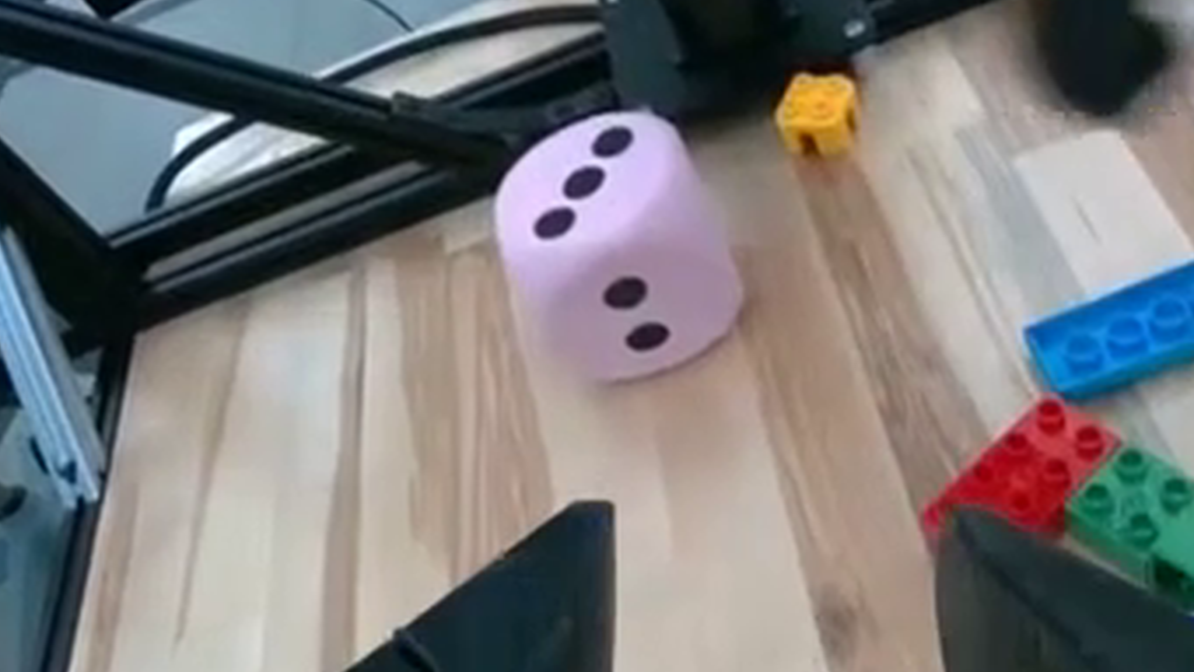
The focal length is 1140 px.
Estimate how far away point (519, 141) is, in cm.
56.9
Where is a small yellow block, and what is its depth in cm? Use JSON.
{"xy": [817, 117], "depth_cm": 51.1}
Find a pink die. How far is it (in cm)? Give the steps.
Pixel: (607, 215)
Edge pixels: (557, 133), (673, 365)
Size in pixels = sqrt((673 - 557)^2 + (365 - 133)^2) = 259 px
Actual size: about 10.4 cm
Depth = focal length * actual size / size in pixels = 1140 * 10.4 / 259 = 45.8 cm
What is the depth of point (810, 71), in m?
0.538
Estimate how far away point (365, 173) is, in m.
0.606
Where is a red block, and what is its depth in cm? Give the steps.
Pixel: (1034, 467)
Edge pixels: (988, 452), (1062, 526)
Size in pixels = sqrt((1062 - 988)^2 + (526 - 452)^2) = 105 px
Actual size: about 3.4 cm
Depth = focal length * actual size / size in pixels = 1140 * 3.4 / 105 = 36.9 cm
